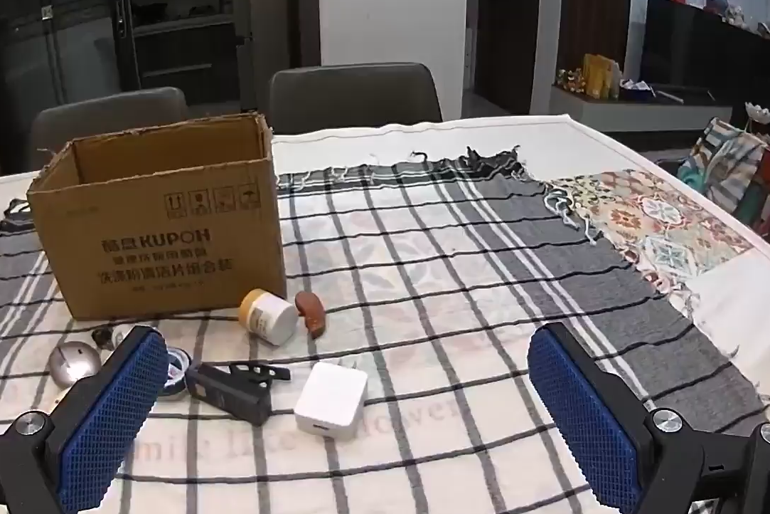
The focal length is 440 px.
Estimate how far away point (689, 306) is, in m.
0.370
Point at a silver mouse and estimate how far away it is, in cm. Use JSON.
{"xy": [73, 362], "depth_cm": 30.6}
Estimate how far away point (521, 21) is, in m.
2.951
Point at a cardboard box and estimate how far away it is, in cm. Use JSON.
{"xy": [156, 221], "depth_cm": 34.7}
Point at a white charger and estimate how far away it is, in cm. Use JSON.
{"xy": [330, 404], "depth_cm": 29.4}
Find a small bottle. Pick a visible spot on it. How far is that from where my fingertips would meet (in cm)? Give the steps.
Where the fingertips would meet: pixel (350, 323), depth: about 12.9 cm
Small bottle: pixel (270, 317), depth: about 35.7 cm
Forward = object depth - fingertip depth = 35.7 - 12.9 = 22.8 cm
Right of the fingertips: about -6.5 cm
Down from the fingertips: about 6.0 cm
Straight-line distance = sqrt(forward^2 + right^2 + down^2) = sqrt(22.8^2 + (-6.5)^2 + 6.0^2) = 24.5 cm
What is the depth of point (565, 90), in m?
2.526
